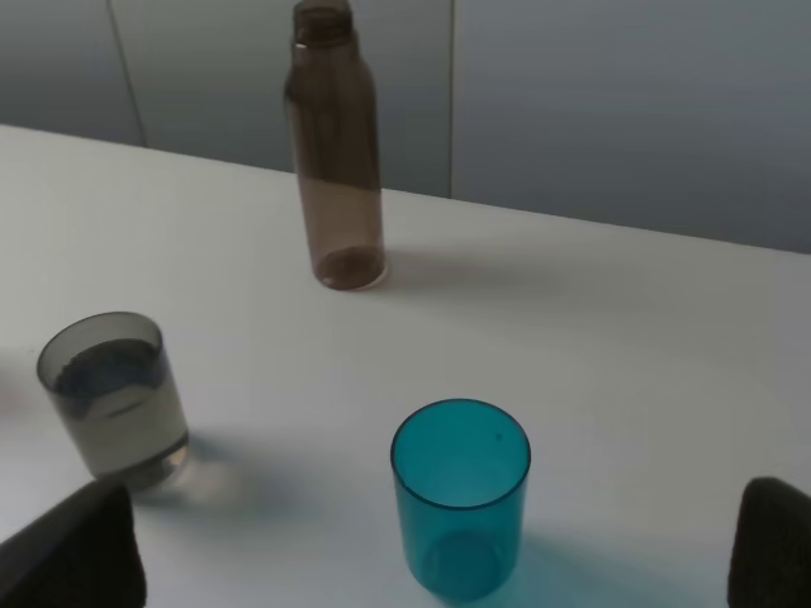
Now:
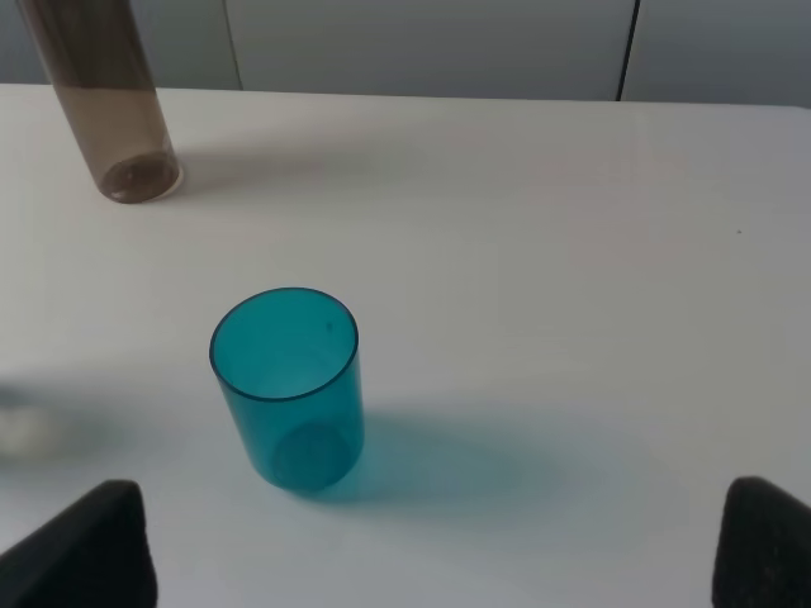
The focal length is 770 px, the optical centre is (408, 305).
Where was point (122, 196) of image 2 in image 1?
[331, 282]
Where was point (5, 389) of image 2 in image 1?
[205, 438]
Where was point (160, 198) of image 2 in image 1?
[364, 288]
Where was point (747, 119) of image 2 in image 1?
out of view
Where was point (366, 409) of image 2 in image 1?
[524, 532]
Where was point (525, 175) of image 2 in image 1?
[721, 321]
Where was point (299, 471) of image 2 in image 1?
[449, 579]
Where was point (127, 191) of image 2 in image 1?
[336, 278]
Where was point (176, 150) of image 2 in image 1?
[386, 246]
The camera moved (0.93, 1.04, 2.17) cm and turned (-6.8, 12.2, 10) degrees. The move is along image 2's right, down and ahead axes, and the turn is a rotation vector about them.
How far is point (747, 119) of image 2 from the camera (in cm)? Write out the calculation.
Match in image 1: out of view, so can't triangulate
Depth: about 62.6 cm
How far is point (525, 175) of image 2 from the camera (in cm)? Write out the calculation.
Match in image 1: (721, 321)
Lens distortion: small
Without the rotation = (721, 321) rotated by (6.8, -12.2, -10) degrees = (535, 193)
Parallax in y = 193 - 175 = 18 px
Pixels from centre = 193 - 305 = -112 px
Depth = (focal length * move down - pixels from centre * move ahead) / parallax = (770 * 1.04 - (-112) * 2.17) / 18 = (800.8 - (-243.04)) / 18 = 1043.84 / 18 = 58.0 cm
